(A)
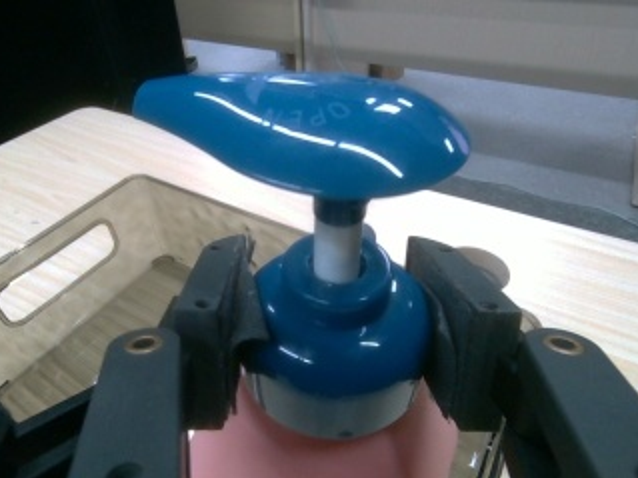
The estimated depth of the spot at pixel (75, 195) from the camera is 41.4 cm.
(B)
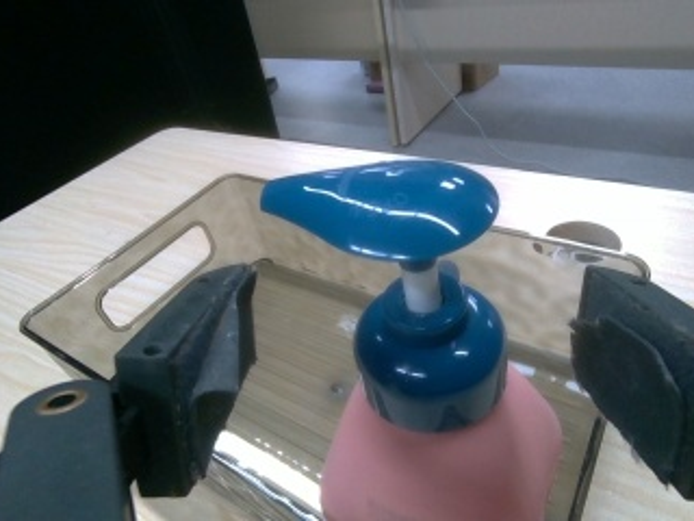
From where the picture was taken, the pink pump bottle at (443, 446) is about 11.3 cm away.
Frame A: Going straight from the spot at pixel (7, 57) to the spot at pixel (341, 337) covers 125.2 cm.
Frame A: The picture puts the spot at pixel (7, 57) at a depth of 97.0 cm.
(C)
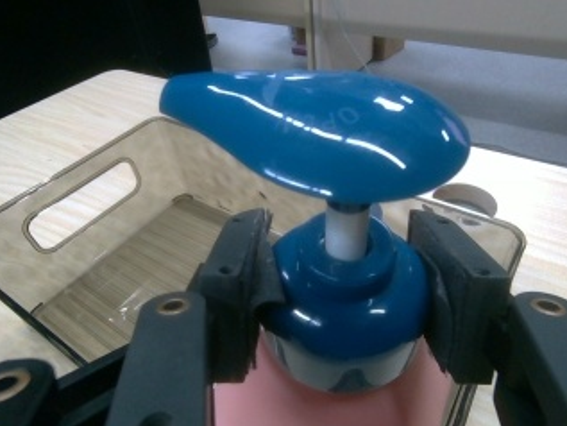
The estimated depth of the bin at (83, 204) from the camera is 35.5 cm.
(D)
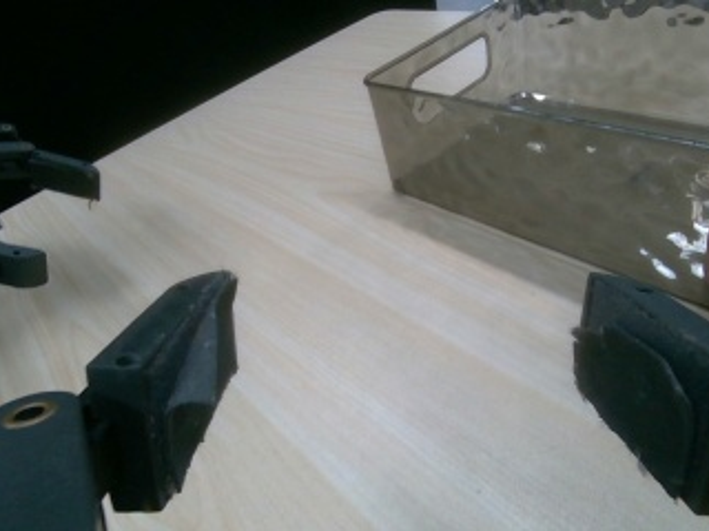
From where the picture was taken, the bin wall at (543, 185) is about 22.2 cm away.
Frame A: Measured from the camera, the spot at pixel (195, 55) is 263.9 cm away.
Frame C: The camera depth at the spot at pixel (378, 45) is 201.6 cm.
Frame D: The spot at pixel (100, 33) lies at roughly 83.6 cm from the camera.
